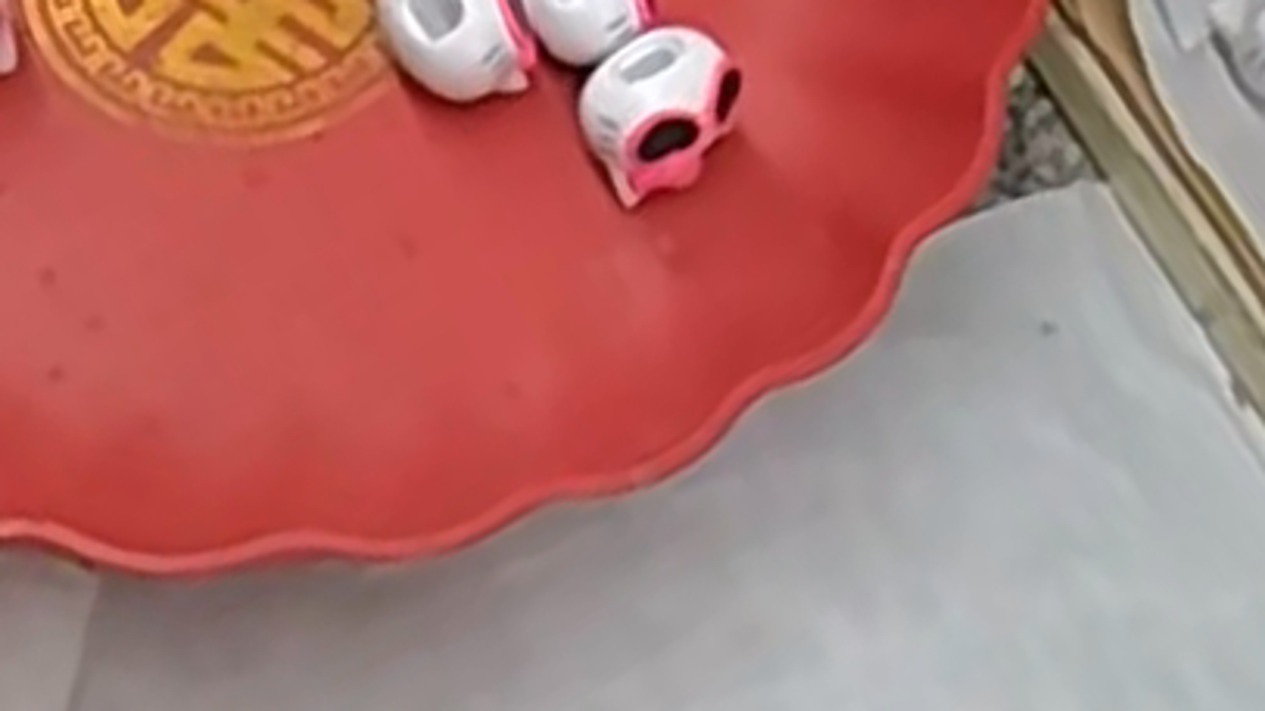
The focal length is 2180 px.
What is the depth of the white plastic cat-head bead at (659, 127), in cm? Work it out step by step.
Edge pixels: (590, 152), (738, 67)
Physical size: about 2.7 cm
Size in pixels = sqrt((738 - 590)^2 + (152 - 67)^2) = 171 px
Depth = focal length * physical size / size in pixels = 2180 * 2.7 / 171 = 34.4 cm
